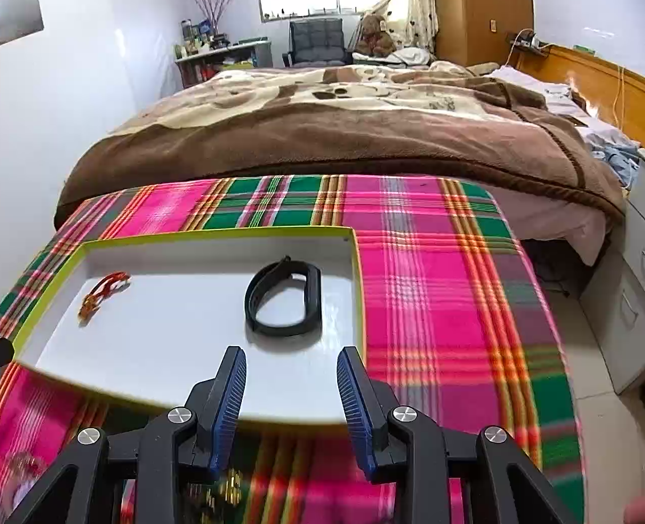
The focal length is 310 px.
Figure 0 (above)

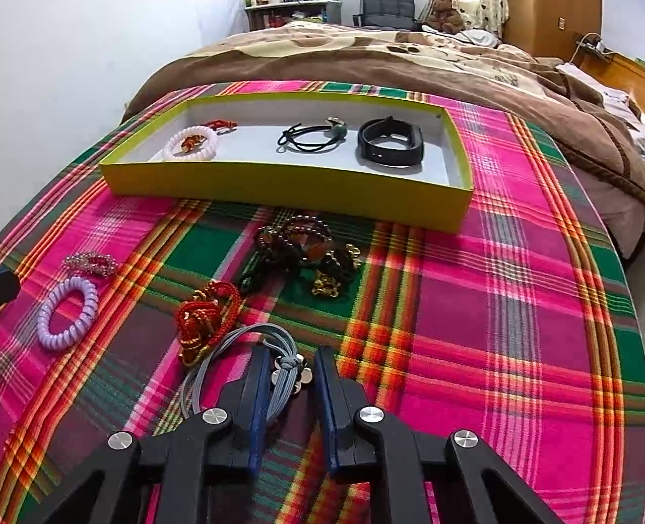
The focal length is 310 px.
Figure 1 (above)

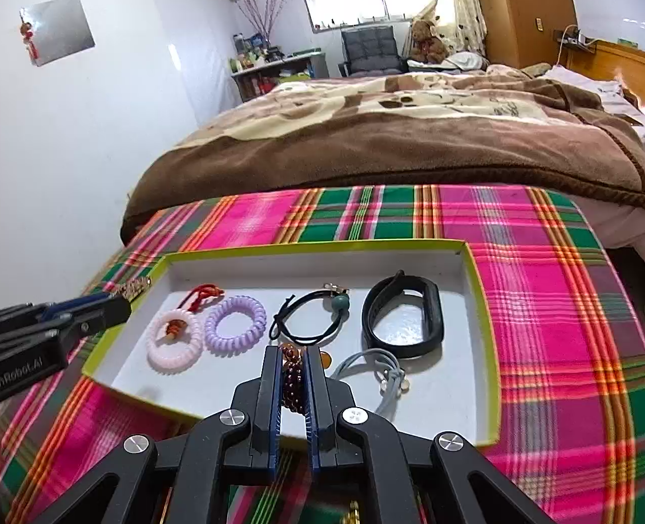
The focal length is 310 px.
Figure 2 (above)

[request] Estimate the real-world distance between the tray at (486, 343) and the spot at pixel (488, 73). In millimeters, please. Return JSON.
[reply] {"estimate_mm": 1607}
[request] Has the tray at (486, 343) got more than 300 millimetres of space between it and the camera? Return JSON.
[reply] {"estimate": false}
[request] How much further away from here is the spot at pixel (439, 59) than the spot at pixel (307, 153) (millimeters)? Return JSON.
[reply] {"estimate_mm": 1252}
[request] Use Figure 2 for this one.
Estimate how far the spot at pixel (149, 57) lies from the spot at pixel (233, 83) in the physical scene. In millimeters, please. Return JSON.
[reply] {"estimate_mm": 976}
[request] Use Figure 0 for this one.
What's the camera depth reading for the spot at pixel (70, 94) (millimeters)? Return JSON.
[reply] {"estimate_mm": 1098}
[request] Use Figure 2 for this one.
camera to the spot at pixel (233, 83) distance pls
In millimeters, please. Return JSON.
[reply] {"estimate_mm": 2328}
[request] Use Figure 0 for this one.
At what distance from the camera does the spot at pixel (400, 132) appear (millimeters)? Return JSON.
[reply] {"estimate_mm": 673}
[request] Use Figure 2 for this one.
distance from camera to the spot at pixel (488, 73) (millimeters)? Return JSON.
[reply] {"estimate_mm": 1177}
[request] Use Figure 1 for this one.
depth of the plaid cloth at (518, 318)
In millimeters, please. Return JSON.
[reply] {"estimate_mm": 140}
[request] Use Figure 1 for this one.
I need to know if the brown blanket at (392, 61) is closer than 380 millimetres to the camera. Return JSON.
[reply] {"estimate": false}
